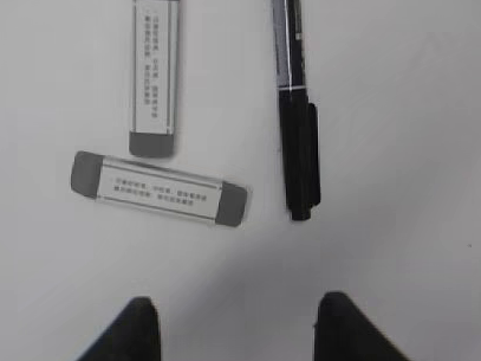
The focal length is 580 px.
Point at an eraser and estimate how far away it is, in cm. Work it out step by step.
Position in the image: (101, 178)
Endpoints: (73, 172), (245, 207)
Apparent size = sqrt((245 - 73)^2 + (207 - 172)^2) = 176 px
Real size ≈ 6.4 cm
Distance = focal length * real size / apparent size = 580 * 6.4 / 176 = 21.1 cm
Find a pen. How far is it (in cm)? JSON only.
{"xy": [298, 115], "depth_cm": 21.1}
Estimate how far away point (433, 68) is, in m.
0.22
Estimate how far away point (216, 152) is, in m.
0.22
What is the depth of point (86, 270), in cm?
22.6
